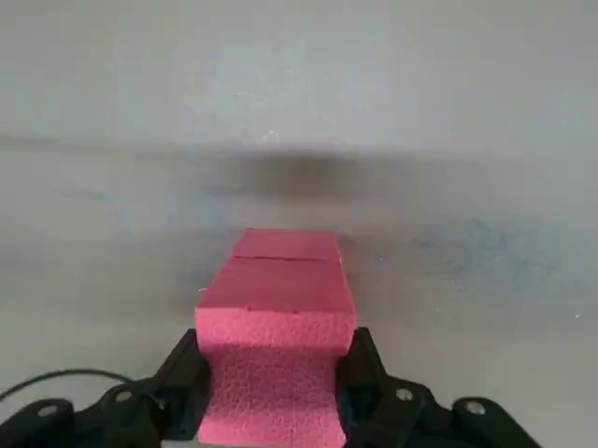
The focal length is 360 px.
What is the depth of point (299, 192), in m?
0.244
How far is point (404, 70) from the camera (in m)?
0.225
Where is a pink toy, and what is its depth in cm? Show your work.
Position in the image: (275, 316)
Endpoints: (197, 335), (350, 340)
Apparent span = √((350 - 197)² + (340 - 335)²) = 153 px
Physical span ≈ 5.2 cm
Distance = focal length · physical span / apparent span = 360 · 5.2 / 153 = 12.2 cm
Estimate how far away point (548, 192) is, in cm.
24.2
